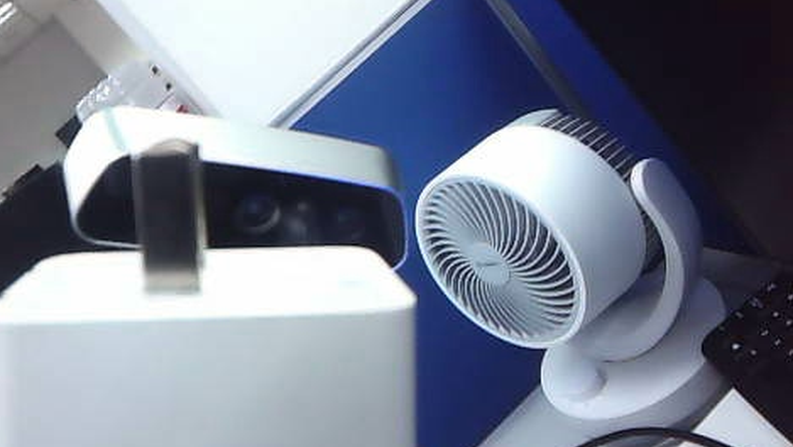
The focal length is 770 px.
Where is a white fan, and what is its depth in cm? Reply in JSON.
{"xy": [545, 231], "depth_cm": 63.8}
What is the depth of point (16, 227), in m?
0.241
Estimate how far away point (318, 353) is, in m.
0.082
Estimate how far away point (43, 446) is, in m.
0.077
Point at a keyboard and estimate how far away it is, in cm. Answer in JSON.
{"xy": [766, 346], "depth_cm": 58.3}
